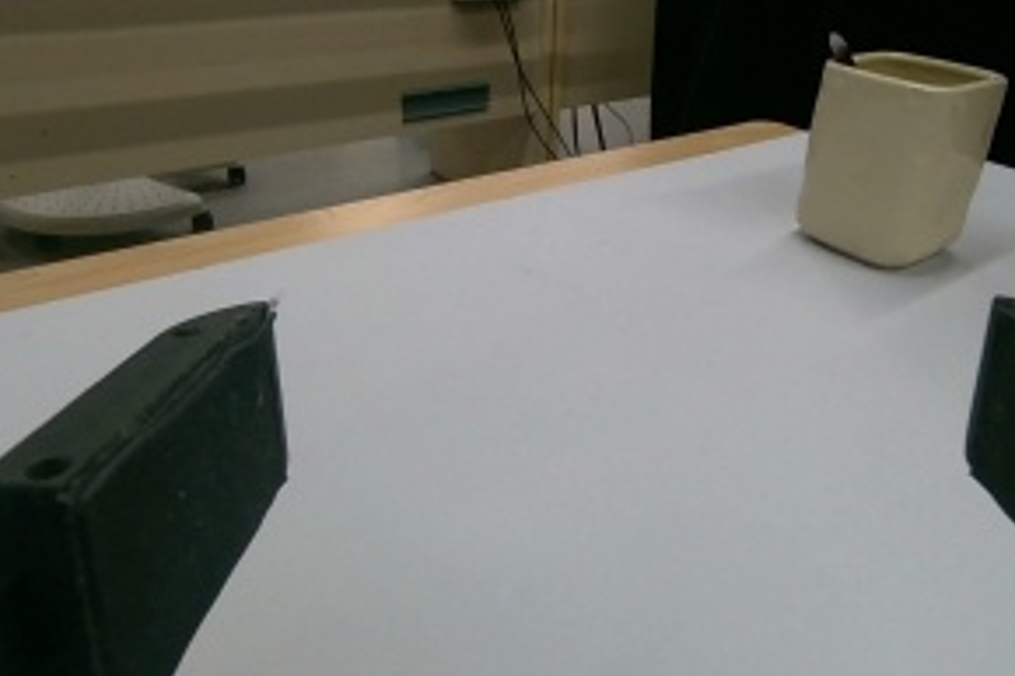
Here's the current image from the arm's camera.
[INFO] the distant cup width estimate: 9.9cm
[INFO] camera range to the distant cup: 41.0cm
